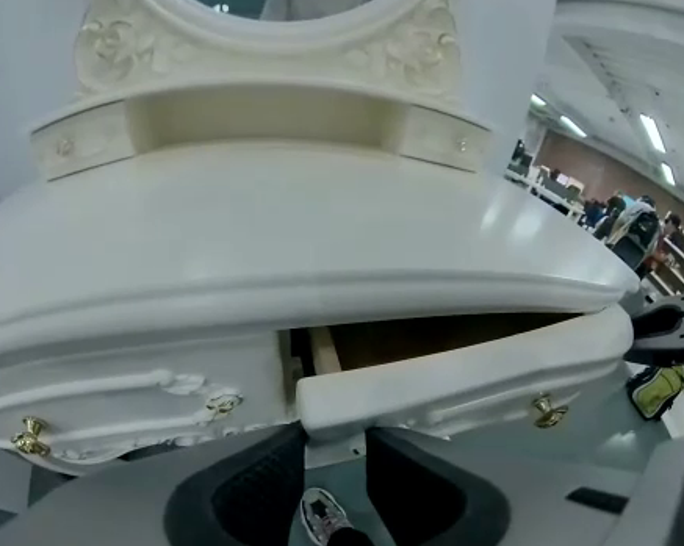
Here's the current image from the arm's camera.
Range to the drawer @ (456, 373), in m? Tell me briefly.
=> The camera is separated from the drawer @ (456, 373) by 0.092m.
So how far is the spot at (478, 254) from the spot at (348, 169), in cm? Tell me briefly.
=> The distance of the spot at (478, 254) from the spot at (348, 169) is about 15.1cm.
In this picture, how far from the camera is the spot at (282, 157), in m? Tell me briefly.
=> From the lens, the spot at (282, 157) is about 0.240m away.
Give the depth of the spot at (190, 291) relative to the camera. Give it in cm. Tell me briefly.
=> The estimated depth of the spot at (190, 291) from the camera is 7.5cm.
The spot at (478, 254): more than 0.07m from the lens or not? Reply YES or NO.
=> YES
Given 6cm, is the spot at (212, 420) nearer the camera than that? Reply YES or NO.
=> NO
